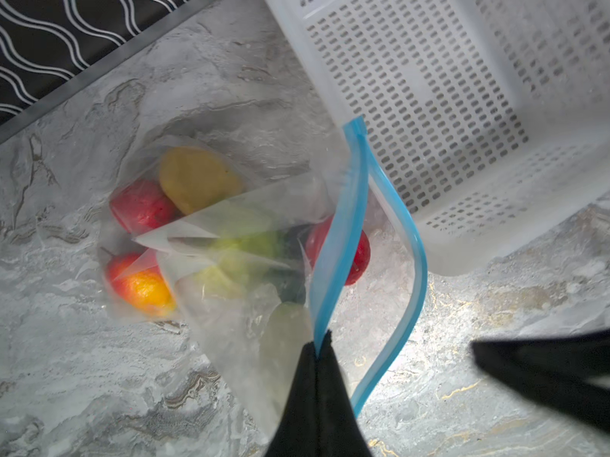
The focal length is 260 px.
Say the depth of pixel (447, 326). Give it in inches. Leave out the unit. 11.9
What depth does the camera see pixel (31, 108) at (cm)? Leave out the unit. 36.0
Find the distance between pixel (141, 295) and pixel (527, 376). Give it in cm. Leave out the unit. 31.7
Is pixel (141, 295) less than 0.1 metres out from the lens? No
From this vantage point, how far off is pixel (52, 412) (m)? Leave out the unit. 0.341
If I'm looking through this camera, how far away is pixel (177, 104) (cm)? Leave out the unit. 32.6
